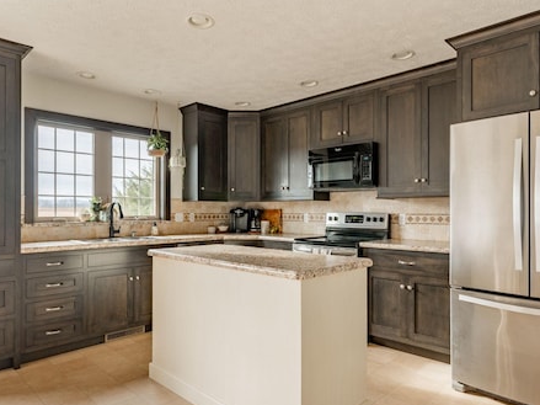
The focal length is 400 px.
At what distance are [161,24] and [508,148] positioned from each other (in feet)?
7.79

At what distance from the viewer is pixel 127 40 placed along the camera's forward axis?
2942mm

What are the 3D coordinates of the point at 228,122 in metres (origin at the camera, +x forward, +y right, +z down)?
(5.05, -0.53, -1.01)

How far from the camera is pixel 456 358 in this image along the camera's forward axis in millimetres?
2695

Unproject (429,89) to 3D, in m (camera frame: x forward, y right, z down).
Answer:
(3.55, 1.40, -0.99)

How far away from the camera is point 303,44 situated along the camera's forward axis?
306cm

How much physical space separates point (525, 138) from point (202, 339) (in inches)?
90.8

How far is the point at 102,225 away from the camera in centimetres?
418

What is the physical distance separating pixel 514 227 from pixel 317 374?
151cm

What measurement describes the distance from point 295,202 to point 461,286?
2624 mm

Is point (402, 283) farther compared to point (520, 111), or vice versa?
point (402, 283)

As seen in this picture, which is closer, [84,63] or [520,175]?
[520,175]

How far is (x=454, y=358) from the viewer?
2.71 meters

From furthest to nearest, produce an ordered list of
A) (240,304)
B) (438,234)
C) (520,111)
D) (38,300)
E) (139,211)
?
(139,211)
(438,234)
(38,300)
(520,111)
(240,304)

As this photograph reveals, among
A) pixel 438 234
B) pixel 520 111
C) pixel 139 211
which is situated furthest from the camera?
pixel 139 211

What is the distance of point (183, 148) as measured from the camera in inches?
193

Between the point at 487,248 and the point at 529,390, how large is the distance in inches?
34.2

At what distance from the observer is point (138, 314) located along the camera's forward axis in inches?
151

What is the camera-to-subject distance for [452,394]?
2639 mm

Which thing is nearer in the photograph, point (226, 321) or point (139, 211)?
point (226, 321)

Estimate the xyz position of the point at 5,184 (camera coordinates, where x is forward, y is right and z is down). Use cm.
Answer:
(296, -198, -14)

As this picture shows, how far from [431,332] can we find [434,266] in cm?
54

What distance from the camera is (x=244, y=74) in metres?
3.72
